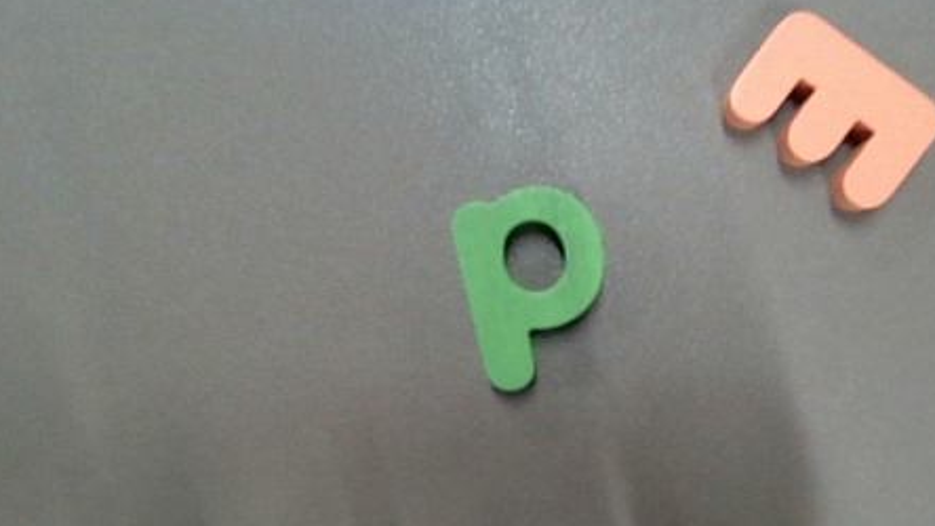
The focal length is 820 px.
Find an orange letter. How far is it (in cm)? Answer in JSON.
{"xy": [853, 97], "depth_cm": 13.2}
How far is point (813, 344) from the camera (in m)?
0.142
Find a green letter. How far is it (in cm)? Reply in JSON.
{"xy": [512, 312], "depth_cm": 13.8}
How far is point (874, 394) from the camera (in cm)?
14.2
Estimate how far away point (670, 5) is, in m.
0.140
